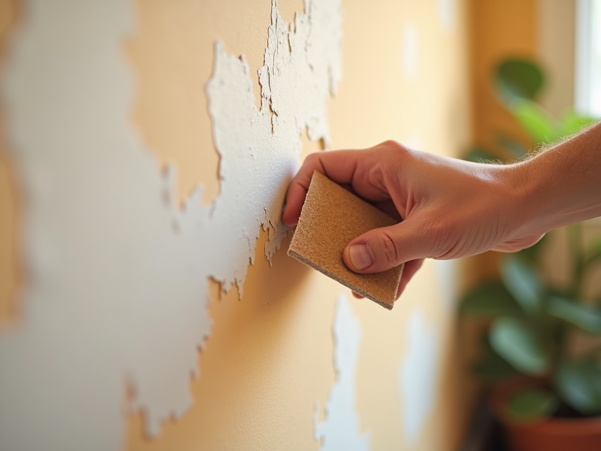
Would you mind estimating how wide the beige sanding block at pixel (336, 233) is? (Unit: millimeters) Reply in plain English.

The true width of the beige sanding block at pixel (336, 233) is 65 millimeters.

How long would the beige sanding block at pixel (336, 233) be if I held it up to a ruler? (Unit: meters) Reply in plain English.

End to end, the beige sanding block at pixel (336, 233) spans about 0.103 meters.

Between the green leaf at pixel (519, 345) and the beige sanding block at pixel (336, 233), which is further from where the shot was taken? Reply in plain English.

Of the beige sanding block at pixel (336, 233) and the green leaf at pixel (519, 345), the more distant from the viewpoint is the green leaf.

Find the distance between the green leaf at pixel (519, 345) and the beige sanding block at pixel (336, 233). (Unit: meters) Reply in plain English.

A straight line from the green leaf at pixel (519, 345) to the beige sanding block at pixel (336, 233) would be 0.463 meters long.

